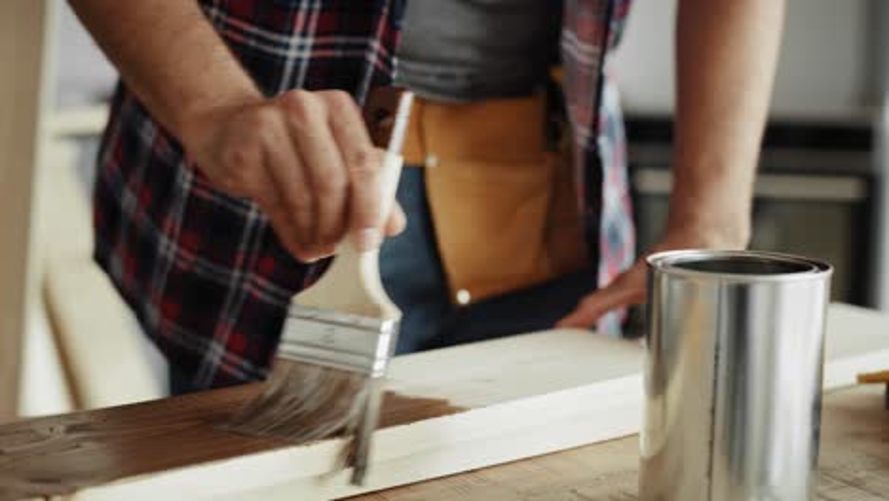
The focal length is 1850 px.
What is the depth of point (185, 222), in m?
1.484
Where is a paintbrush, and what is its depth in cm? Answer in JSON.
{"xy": [337, 331], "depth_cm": 103.3}
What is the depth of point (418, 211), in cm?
153.5
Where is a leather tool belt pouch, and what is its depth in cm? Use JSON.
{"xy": [496, 194], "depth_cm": 156.1}
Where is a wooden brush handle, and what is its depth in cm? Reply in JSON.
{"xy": [358, 268], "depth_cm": 105.4}
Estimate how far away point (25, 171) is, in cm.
162.1
